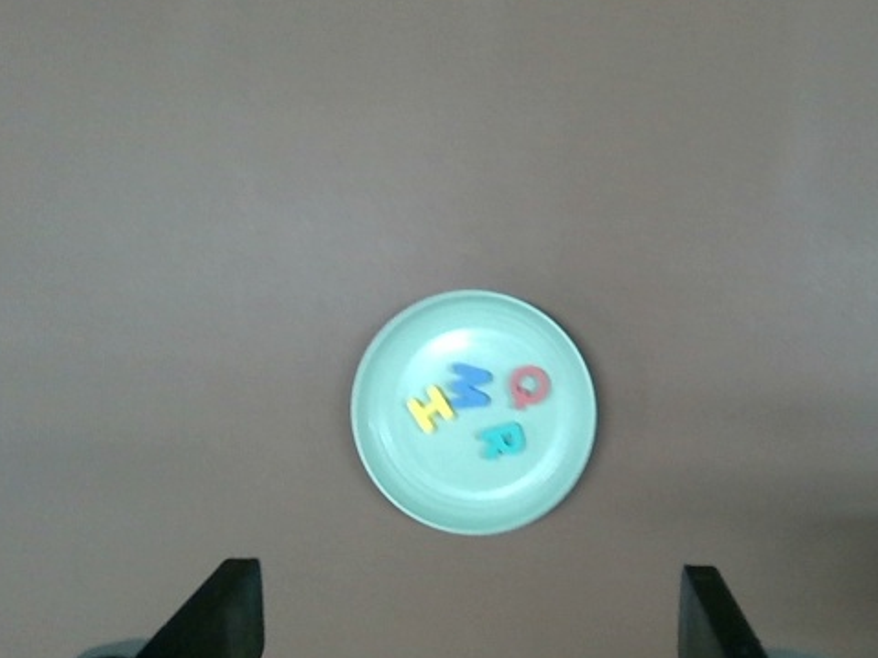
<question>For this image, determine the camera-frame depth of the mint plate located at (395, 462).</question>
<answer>Somewhere near 0.599 m.</answer>
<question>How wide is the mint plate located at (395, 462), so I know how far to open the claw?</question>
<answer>The mint plate located at (395, 462): about 0.202 m.</answer>
